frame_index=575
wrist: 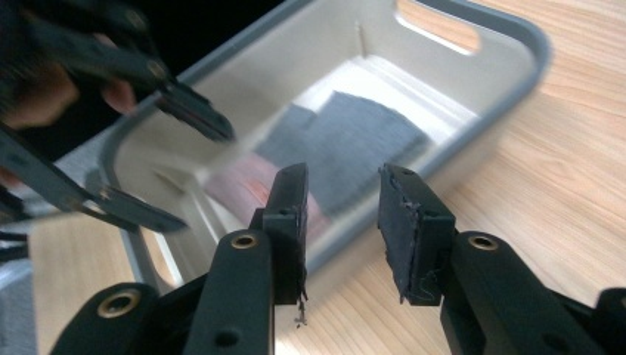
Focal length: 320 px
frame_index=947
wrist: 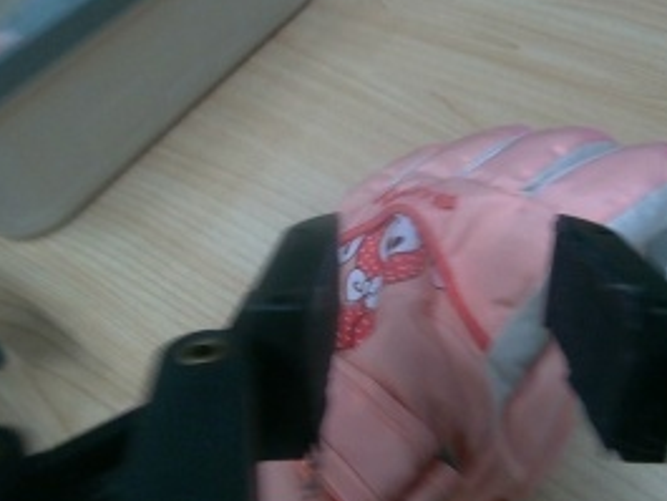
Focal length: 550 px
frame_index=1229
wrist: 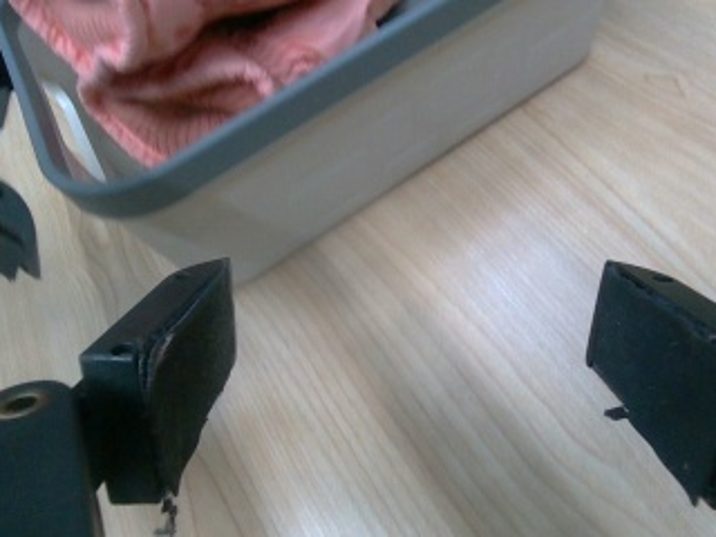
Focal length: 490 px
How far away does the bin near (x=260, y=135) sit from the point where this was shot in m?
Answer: 0.164 metres.
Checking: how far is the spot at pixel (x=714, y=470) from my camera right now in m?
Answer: 0.068 metres.
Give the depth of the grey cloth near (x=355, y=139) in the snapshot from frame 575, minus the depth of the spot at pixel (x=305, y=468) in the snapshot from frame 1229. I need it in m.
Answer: 0.068 metres.
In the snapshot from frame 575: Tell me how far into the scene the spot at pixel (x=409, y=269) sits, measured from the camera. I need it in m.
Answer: 0.079 metres.
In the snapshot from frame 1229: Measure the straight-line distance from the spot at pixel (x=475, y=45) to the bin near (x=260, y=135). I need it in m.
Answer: 0.095 metres.
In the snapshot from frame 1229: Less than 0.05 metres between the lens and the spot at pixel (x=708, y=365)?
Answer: No.
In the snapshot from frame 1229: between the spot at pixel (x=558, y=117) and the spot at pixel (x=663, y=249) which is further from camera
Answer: The spot at pixel (x=558, y=117).
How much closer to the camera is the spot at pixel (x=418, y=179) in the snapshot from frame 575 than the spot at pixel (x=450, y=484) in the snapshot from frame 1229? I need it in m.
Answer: 0.080 metres.
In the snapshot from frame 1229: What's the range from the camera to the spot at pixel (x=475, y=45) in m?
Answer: 0.193 metres.
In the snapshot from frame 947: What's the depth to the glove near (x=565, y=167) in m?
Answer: 0.157 metres.
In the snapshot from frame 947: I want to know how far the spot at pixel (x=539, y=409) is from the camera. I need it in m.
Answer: 0.127 metres.
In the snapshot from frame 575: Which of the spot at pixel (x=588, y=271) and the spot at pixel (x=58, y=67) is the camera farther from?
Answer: The spot at pixel (x=588, y=271).
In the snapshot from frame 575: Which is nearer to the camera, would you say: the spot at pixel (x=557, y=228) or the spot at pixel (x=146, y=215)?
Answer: The spot at pixel (x=146, y=215).
